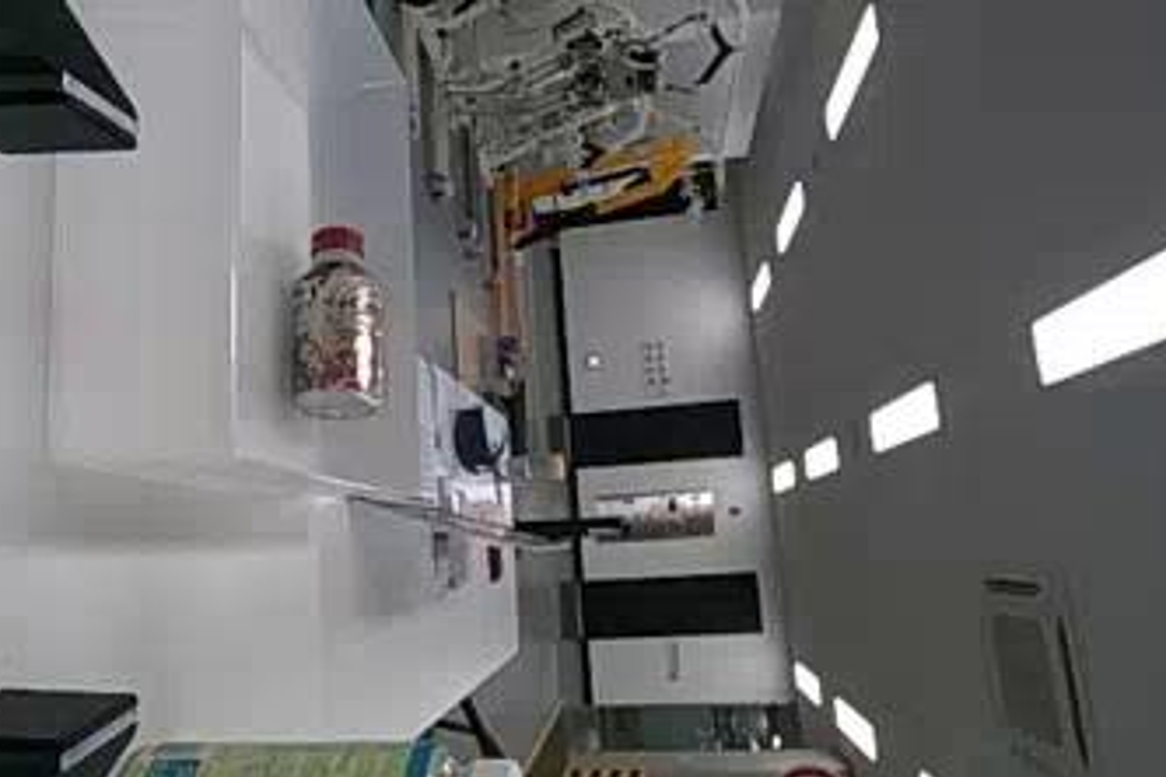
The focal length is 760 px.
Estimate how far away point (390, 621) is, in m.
1.048
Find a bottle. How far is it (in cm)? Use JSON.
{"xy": [337, 292], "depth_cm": 51.7}
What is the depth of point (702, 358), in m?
9.900
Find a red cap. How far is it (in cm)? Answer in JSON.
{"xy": [337, 236], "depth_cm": 53.9}
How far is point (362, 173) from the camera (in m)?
0.605
